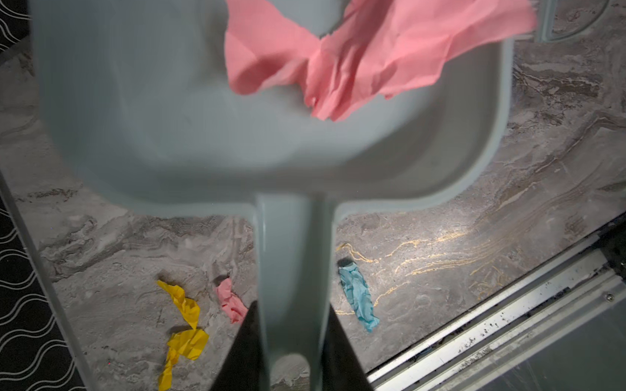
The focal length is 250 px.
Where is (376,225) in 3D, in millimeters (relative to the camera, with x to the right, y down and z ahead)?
(95, 40, 395)

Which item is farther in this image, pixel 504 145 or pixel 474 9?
pixel 504 145

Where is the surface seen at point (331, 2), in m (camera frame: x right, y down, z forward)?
(0.006, -0.062, 0.081)

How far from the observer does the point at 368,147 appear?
0.09 meters

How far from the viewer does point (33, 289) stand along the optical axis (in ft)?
1.34

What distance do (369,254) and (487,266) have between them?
173mm

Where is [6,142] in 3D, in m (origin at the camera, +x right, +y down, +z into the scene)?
(-0.518, -0.082, 0.373)

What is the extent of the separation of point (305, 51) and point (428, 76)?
42mm

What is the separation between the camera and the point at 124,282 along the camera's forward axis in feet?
1.26

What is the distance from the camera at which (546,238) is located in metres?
0.40

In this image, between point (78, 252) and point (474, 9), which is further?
point (78, 252)

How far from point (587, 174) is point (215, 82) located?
541 mm

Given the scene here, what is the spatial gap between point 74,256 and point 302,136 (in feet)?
1.61

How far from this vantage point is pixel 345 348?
78 millimetres

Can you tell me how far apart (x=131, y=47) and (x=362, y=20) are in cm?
7.7

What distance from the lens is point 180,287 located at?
387mm

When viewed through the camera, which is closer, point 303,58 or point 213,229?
point 303,58

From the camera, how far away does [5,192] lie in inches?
15.40

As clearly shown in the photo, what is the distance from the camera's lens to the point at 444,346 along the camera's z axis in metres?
0.40

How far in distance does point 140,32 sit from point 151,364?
47.2 centimetres

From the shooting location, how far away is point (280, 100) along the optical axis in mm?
87
